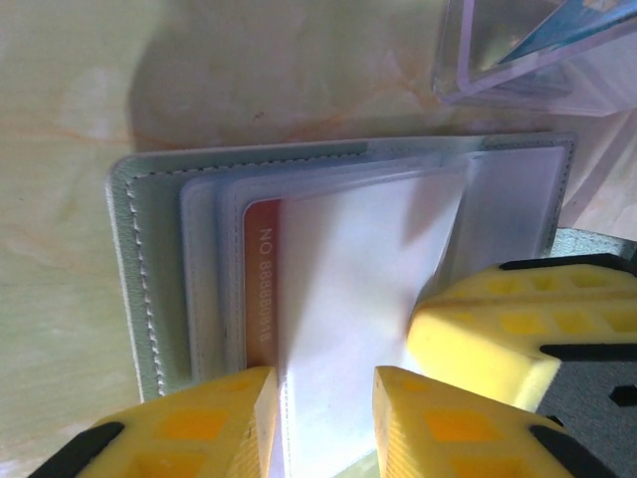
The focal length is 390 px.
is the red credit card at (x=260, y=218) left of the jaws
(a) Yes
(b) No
a

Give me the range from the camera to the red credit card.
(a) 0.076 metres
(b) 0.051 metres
a

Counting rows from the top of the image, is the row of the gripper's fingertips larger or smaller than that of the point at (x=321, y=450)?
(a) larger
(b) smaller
b

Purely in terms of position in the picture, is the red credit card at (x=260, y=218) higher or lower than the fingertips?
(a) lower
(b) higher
b

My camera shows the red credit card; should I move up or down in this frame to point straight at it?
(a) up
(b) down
a

